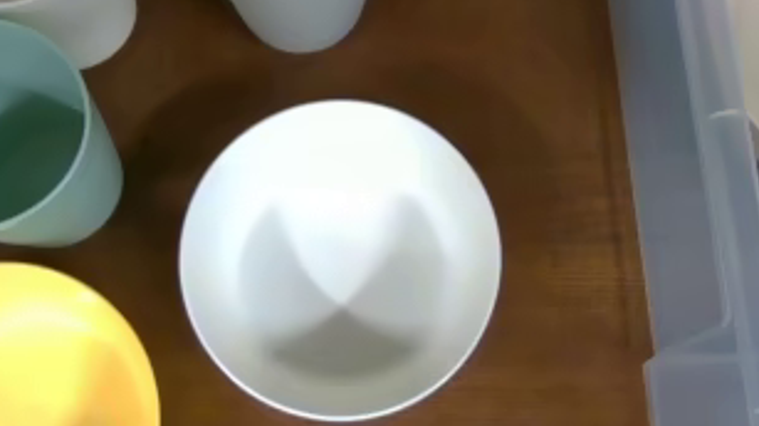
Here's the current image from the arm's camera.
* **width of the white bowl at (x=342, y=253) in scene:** 0.122 m
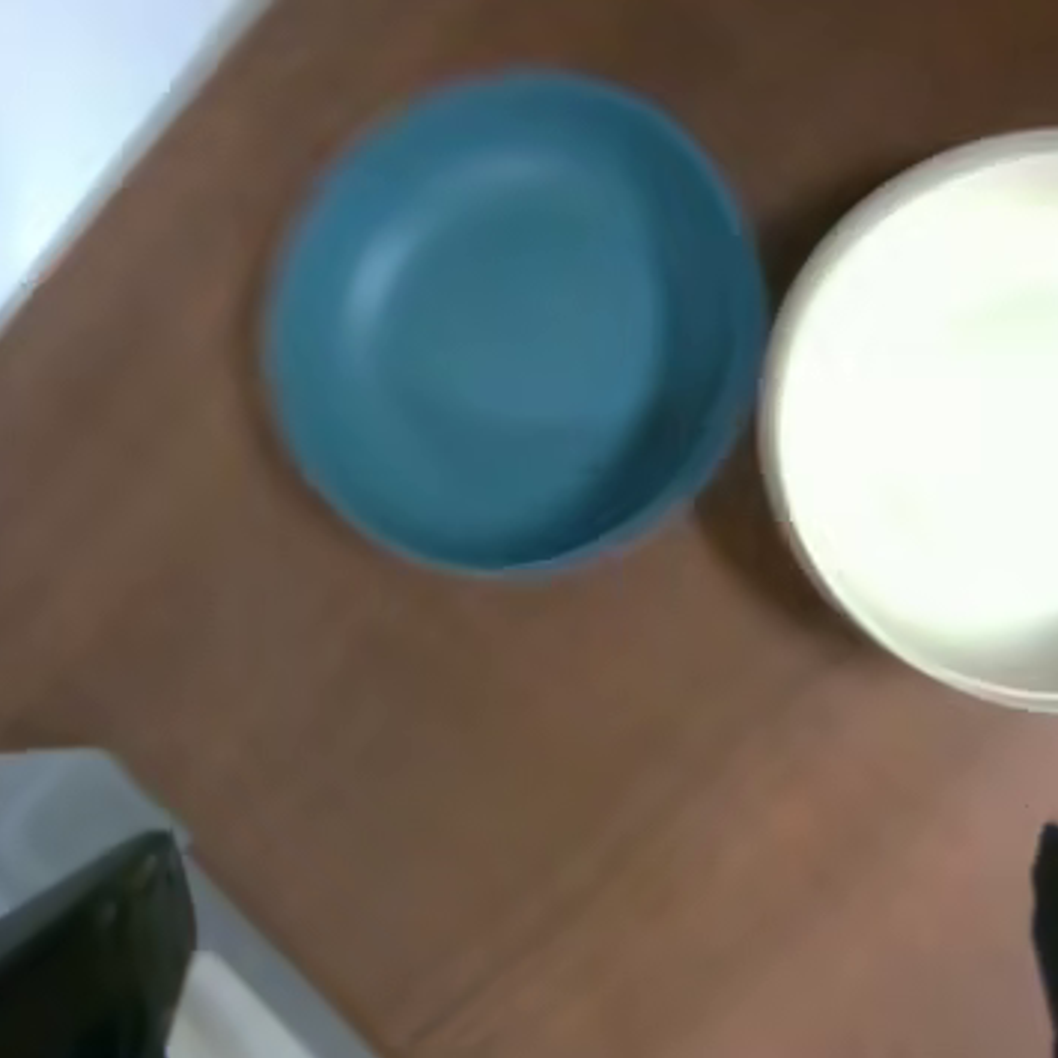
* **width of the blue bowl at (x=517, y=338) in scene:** 0.215 m
